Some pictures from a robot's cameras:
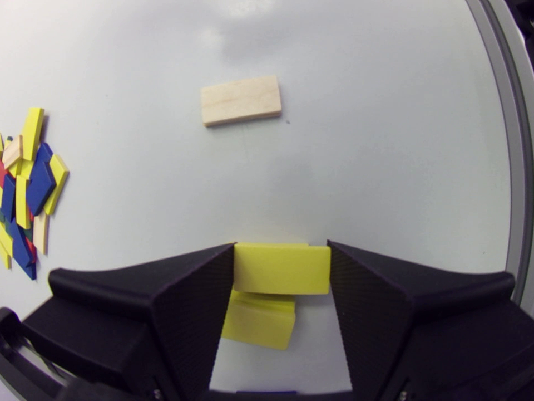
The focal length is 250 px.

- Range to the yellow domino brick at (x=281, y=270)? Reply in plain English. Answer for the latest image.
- Depth: 137 millimeters.
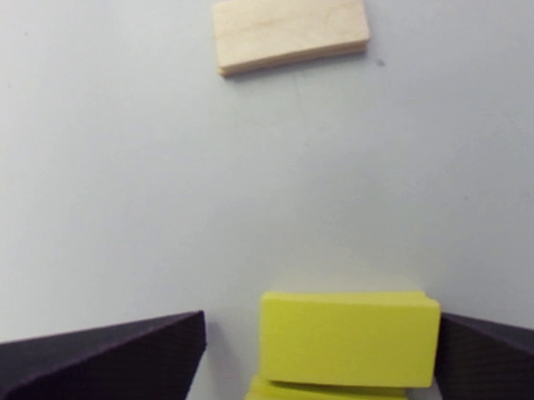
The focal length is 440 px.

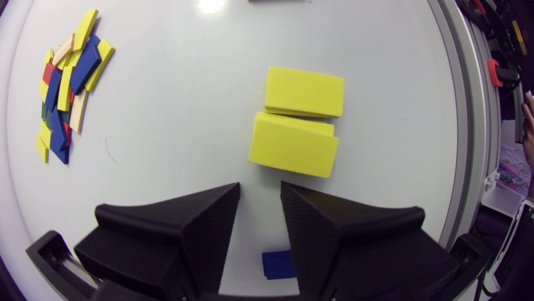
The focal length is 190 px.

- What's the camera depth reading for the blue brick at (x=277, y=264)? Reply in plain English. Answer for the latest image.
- About 109 millimeters from the camera.
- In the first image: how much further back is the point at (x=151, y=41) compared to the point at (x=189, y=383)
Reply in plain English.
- Roughly 55 millimeters.
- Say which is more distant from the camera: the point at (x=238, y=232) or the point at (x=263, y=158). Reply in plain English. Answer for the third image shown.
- The point at (x=238, y=232) is deeper.
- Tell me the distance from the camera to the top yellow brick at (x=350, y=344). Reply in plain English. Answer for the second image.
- About 96 millimeters.
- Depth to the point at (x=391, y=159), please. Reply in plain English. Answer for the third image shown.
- Around 111 millimeters.
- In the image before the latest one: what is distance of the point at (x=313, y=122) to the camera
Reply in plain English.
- Maybe 113 millimeters.
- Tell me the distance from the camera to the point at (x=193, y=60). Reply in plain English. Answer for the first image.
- About 123 millimeters.
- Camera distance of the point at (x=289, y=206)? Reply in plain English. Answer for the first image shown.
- 126 millimeters or so.
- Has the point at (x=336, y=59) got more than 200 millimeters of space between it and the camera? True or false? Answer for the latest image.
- False
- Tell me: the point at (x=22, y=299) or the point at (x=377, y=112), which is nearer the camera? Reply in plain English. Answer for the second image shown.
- It looks like the point at (x=377, y=112) is nearer.
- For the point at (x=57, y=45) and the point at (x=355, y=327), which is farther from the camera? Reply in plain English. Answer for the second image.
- The point at (x=57, y=45) is the farther one.
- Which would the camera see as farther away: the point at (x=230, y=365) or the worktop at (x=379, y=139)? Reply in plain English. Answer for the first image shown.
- The point at (x=230, y=365) is farther.
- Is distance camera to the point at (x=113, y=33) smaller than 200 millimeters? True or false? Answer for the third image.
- True
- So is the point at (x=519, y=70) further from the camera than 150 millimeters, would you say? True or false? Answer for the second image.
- False
